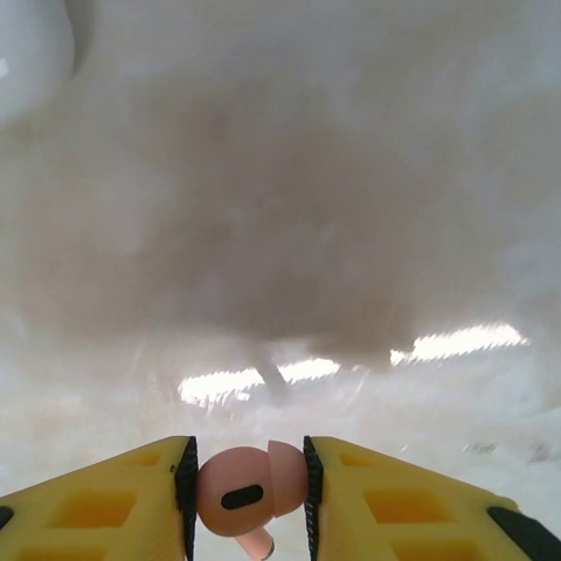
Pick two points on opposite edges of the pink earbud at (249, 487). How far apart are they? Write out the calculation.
Physical size ~ 2.0 cm
Endpoints: (221, 534), (278, 442)
Size in pixels = sqrt((278 - 221)**2 + (534 - 442)**2) = 108 px
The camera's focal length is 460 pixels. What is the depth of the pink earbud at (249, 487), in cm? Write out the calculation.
Depth = focal length * physical size / size in pixels = 460 * 2.0 / 108 = 8.5 cm
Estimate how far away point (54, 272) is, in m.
0.12
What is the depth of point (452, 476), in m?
0.12
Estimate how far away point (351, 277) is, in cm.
10.9
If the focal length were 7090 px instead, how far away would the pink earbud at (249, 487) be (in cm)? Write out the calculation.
Depth = focal length * physical size / size in pixels = 7090 * 2.0 / 108 = 131.3 cm
